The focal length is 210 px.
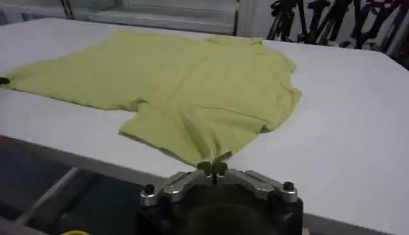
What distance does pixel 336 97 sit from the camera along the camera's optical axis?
0.374 meters

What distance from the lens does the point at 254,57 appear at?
522 millimetres

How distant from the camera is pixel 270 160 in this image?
24.4 centimetres

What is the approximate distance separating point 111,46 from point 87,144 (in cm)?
40.1

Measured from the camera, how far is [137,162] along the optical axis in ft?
0.771

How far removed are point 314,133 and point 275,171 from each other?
100 mm

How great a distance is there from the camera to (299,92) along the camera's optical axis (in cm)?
36.5

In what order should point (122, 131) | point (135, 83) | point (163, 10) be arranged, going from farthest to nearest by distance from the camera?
1. point (163, 10)
2. point (135, 83)
3. point (122, 131)

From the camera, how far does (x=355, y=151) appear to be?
26.1 cm

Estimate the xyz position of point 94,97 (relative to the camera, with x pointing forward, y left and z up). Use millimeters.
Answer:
(346, 184, 40)

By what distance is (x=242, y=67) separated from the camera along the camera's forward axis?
1.545 ft

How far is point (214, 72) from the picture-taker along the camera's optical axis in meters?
0.440

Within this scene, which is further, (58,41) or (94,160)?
(58,41)

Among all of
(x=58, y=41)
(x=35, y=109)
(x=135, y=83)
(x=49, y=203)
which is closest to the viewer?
(x=35, y=109)

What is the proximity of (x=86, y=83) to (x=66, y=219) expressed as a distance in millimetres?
845

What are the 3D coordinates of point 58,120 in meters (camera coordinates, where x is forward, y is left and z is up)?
(0.293, 0.209, 0.001)

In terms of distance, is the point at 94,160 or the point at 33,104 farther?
the point at 33,104

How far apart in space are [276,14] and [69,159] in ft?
3.838

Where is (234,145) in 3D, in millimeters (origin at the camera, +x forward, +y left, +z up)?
(259, -33, -30)

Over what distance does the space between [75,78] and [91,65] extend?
0.073m

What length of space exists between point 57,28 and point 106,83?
20.67 inches

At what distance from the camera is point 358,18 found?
1101 mm

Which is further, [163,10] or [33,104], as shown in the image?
[163,10]
